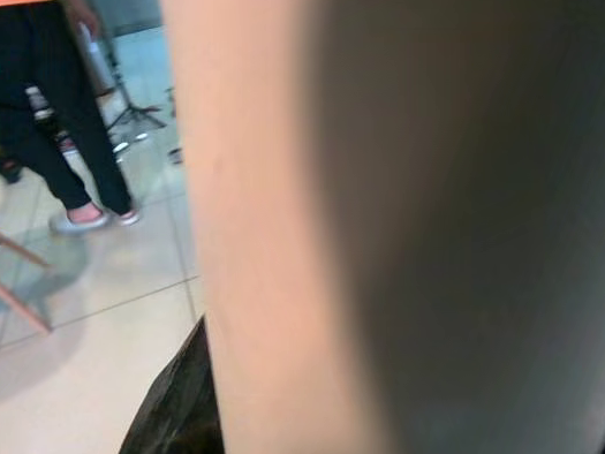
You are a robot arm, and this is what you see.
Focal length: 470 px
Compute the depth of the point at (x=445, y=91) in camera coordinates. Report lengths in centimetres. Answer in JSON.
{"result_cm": 4.3}
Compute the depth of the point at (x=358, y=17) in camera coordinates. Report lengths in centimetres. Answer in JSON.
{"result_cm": 4.3}
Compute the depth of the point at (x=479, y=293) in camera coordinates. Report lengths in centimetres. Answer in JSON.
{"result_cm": 4.9}
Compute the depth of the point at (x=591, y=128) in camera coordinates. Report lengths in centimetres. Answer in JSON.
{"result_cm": 4.3}
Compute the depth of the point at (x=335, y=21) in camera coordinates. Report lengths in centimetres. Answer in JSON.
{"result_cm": 4.4}
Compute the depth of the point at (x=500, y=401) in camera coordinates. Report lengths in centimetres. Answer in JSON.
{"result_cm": 5.5}
